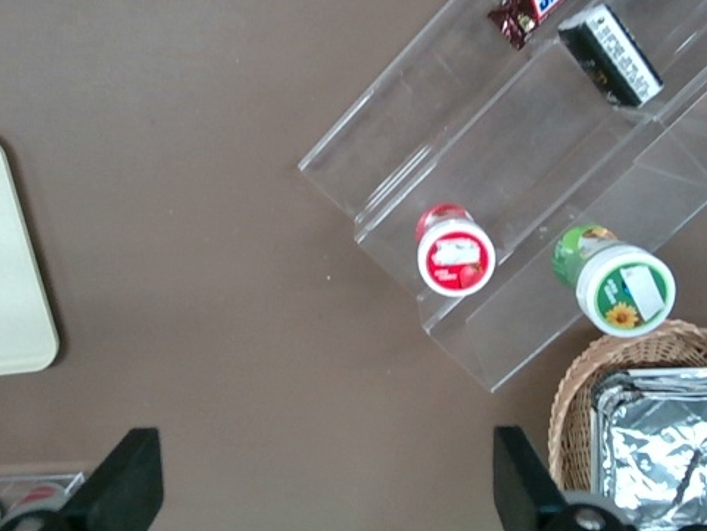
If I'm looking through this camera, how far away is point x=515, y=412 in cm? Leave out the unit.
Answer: 62.7
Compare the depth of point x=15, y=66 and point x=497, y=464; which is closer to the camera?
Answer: point x=497, y=464
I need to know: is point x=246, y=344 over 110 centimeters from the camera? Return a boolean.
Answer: false
